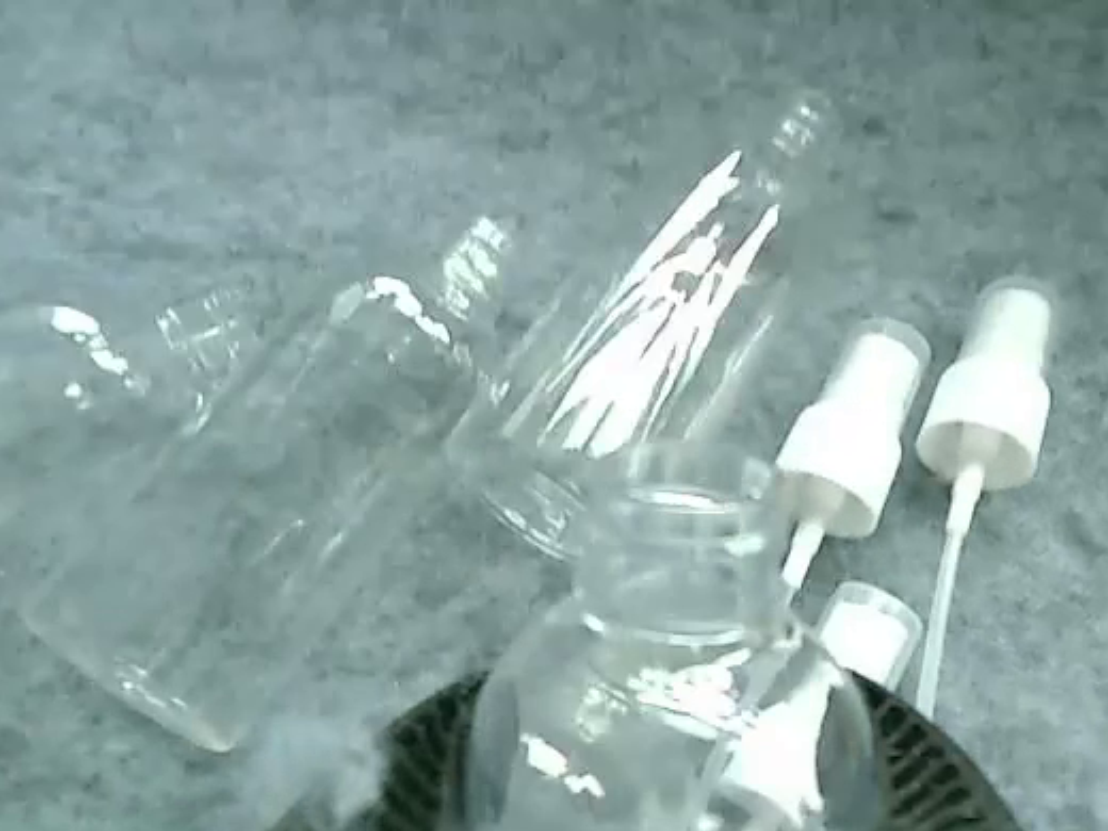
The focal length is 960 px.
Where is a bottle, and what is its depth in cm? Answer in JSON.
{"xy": [190, 597], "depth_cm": 19.5}
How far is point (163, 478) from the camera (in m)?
0.205
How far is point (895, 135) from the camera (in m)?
0.241
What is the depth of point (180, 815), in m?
0.178
